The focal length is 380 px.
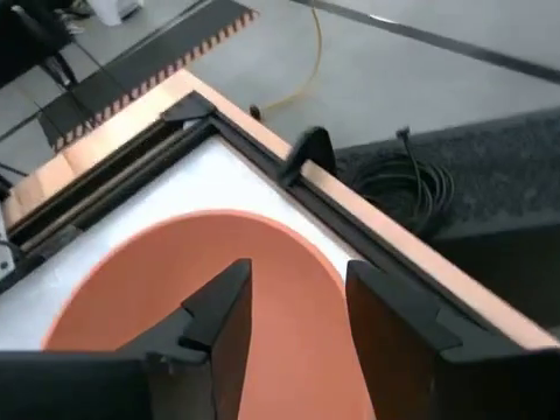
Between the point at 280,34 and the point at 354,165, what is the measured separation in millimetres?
1529

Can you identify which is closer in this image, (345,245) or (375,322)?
(375,322)

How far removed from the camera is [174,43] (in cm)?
210.8

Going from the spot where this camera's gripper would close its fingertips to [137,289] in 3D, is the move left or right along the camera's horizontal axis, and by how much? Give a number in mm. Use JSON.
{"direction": "left", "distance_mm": 92}

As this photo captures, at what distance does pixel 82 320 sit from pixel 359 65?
1.757 meters

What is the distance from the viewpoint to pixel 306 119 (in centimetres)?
163.0

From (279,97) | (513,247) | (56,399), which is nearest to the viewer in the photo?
(56,399)

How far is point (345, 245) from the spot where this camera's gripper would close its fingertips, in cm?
24.9

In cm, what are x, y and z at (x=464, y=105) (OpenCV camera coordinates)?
(70.4, -39.9, 146.6)

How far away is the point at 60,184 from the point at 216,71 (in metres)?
1.630

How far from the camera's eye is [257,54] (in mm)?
1976

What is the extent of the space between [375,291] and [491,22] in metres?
2.024

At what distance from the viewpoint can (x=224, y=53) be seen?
2051mm

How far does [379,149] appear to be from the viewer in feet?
2.535

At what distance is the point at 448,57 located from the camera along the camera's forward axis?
1628 millimetres

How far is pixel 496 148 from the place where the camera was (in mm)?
702

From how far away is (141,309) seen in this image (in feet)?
0.750

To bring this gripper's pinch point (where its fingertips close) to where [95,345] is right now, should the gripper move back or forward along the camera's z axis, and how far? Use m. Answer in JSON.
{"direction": "forward", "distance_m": 0.102}

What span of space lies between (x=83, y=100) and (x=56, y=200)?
186.4cm

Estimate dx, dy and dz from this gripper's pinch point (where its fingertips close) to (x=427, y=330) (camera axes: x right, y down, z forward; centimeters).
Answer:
(2.0, 0.2, -4.4)

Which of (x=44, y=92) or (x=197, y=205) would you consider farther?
(x=44, y=92)

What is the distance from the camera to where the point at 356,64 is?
1749 mm

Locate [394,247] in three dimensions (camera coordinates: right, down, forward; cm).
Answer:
(9.9, 3.3, 33.3)

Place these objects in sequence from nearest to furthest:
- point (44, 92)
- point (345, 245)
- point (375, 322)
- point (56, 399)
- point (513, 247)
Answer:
point (56, 399) < point (375, 322) < point (345, 245) < point (513, 247) < point (44, 92)

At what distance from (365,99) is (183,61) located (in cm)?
101.1

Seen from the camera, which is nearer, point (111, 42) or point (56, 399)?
point (56, 399)

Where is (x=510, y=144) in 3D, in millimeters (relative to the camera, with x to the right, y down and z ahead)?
(417, -120, 698)
